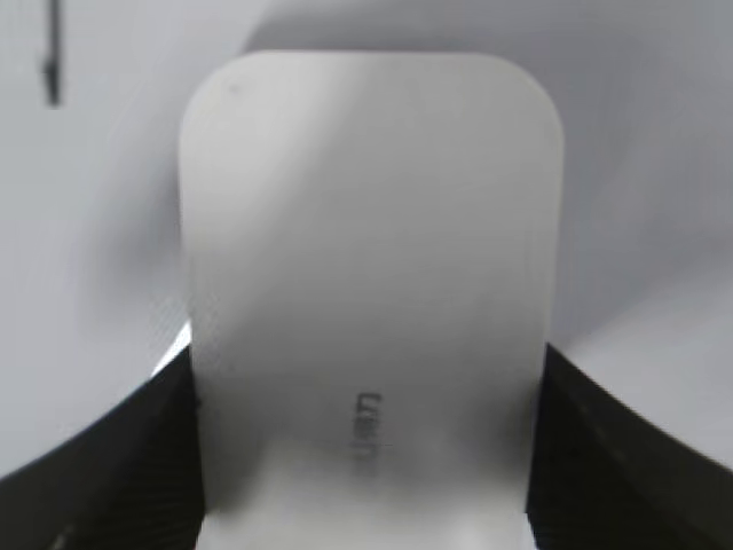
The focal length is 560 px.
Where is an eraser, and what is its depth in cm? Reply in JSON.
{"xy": [367, 253], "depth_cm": 8.9}
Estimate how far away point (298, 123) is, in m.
0.084
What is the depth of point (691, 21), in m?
0.124
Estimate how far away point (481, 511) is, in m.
0.102
